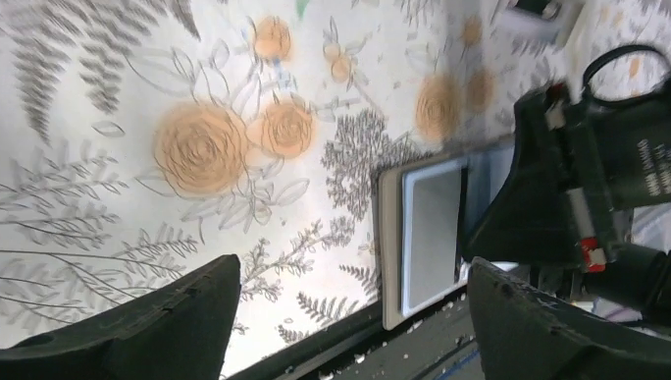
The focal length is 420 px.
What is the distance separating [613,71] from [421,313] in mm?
302

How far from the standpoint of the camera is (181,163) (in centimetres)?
17.9

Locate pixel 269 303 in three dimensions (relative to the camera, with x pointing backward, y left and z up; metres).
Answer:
(-0.216, 0.034, -0.059)

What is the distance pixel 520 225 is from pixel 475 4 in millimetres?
140

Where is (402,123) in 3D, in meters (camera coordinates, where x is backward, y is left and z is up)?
(-0.246, -0.039, 0.038)

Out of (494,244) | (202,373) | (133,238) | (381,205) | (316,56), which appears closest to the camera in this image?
(202,373)

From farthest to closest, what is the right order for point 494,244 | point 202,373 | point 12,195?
point 494,244 → point 12,195 → point 202,373

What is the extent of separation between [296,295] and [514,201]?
5.51 inches

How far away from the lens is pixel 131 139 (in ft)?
0.547

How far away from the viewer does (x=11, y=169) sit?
0.482ft

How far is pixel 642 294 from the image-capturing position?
35.4 centimetres

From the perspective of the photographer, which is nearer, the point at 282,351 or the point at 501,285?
the point at 501,285

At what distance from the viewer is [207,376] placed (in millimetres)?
109

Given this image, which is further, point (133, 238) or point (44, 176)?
point (133, 238)

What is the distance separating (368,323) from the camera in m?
0.262

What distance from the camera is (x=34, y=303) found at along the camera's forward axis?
157mm

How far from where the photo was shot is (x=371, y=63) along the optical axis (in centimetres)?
22.6

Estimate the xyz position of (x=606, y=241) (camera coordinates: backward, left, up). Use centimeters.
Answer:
(-20.9, -14.1, -2.6)

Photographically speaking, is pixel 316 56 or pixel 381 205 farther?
pixel 381 205

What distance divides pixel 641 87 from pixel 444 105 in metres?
0.313

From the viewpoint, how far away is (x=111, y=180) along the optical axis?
165mm

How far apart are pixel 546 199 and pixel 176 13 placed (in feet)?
0.677

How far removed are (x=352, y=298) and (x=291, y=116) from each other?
0.372 feet
